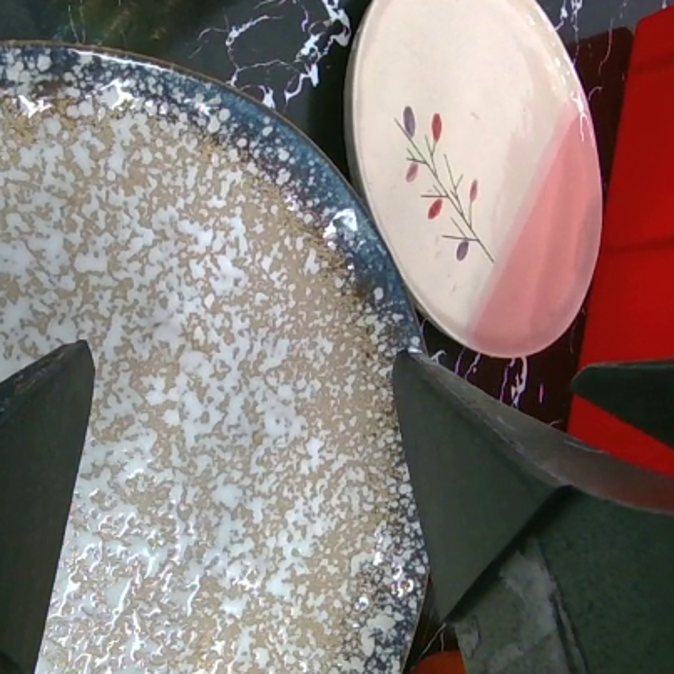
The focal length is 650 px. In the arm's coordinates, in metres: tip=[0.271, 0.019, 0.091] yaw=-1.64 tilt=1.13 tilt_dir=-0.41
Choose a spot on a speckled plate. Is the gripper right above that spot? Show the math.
Speckled plate: pixel (54, 306)
Spot straight below the gripper: (114, 365)
Offset right in the image ≈ -0.020 m
Offset up in the image ≈ 0.017 m
Image right, in the arm's axes = (cos(yaw), sin(yaw)) = (cos(-1.64), sin(-1.64)) = (-0.069, -0.998)
Image up, in the arm's axes = (-sin(yaw), cos(yaw)) = (0.998, -0.069)
Move = offset right · image right + offset up · image up = -0.020 · (-0.069, -0.998) + 0.017 · (0.998, -0.069) = (0.018, 0.019) m
Goal = tip + move = (0.271, 0.019) + (0.018, 0.019) = (0.289, 0.038) m
Distance to move = √(0.018² + 0.019²) = 0.026 m
Lined up (within 0.02 m)? 0.026 ≥ 0.02, so no
